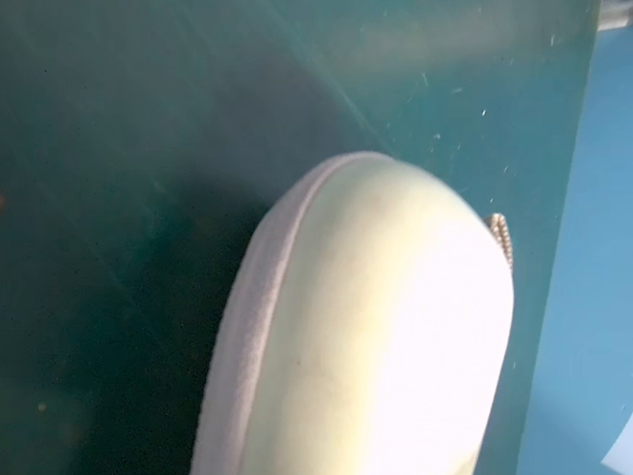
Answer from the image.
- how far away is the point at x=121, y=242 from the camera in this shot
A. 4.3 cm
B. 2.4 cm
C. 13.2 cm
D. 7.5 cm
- D. 7.5 cm
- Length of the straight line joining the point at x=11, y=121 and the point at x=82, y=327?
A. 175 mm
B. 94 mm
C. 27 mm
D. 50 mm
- C. 27 mm
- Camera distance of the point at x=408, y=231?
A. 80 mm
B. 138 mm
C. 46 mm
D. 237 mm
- A. 80 mm
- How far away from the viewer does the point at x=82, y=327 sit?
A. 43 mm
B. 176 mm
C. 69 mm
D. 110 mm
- C. 69 mm
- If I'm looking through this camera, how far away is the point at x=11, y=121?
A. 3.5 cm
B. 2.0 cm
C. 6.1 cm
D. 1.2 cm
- C. 6.1 cm
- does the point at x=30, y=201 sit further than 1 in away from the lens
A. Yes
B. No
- A. Yes
